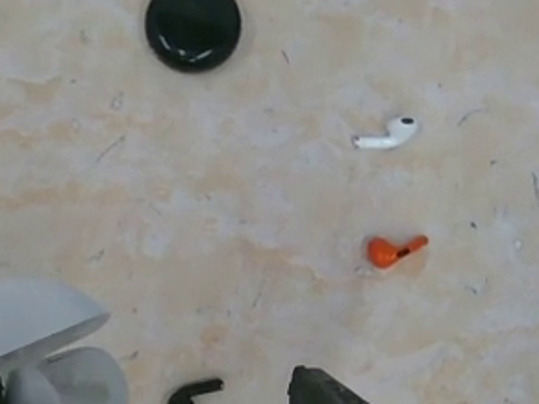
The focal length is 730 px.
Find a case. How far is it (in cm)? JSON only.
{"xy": [63, 388], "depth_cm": 15.4}
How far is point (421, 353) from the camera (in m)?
0.376
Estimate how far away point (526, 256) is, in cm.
38.1
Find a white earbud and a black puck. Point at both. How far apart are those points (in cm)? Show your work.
White earbud: pixel (26, 403), depth ≈ 15.0 cm
Black puck: pixel (193, 25), depth ≈ 36.1 cm
Offset in the image plane ≈ 15.8 cm
Depth offset = 36.1 - 15.0 = 21.1 cm
Straight-line distance = sqrt(offset in the image plane^2 + depth offset^2) = sqrt(15.8^2 + 21.1^2) = 26.4 cm
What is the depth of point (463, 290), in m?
0.378
